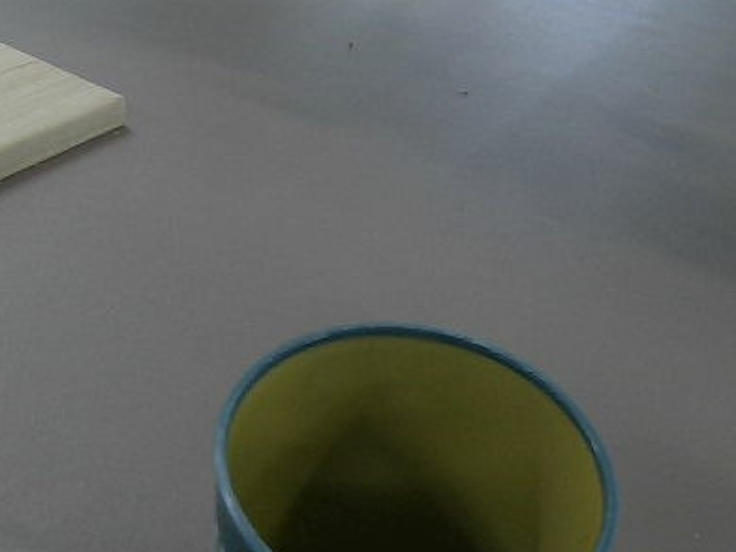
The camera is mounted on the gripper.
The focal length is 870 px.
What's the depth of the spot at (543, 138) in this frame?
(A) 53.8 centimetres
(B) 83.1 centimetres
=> A
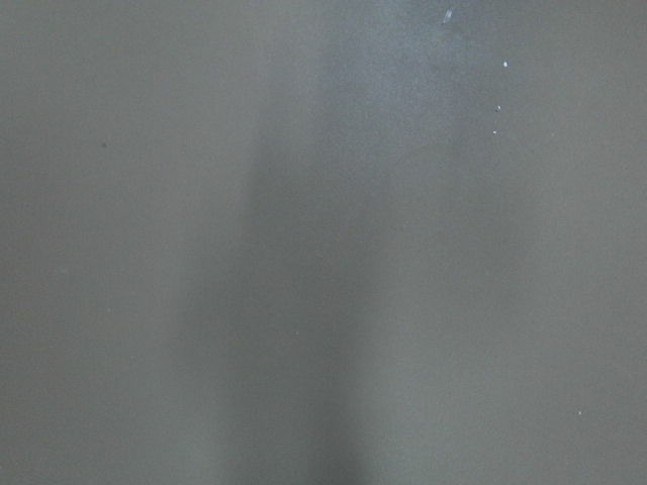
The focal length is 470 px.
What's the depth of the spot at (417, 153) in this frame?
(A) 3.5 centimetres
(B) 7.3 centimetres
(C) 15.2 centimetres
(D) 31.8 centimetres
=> D
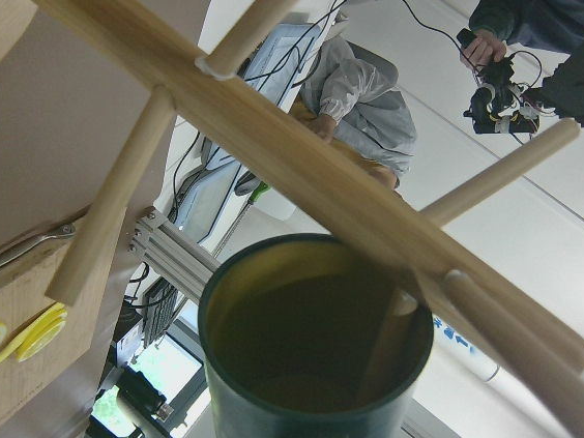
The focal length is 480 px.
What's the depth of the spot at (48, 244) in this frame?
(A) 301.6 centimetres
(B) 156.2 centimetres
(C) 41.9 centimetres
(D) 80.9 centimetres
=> C
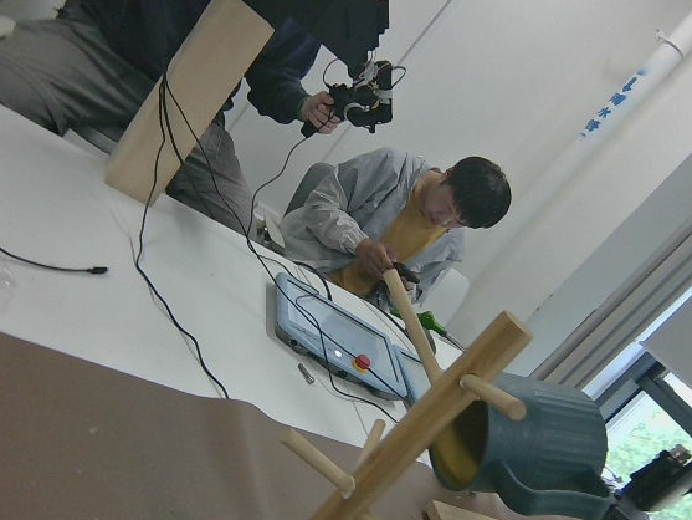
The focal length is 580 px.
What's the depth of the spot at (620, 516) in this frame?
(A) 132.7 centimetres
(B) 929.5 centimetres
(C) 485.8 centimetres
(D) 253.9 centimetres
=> A
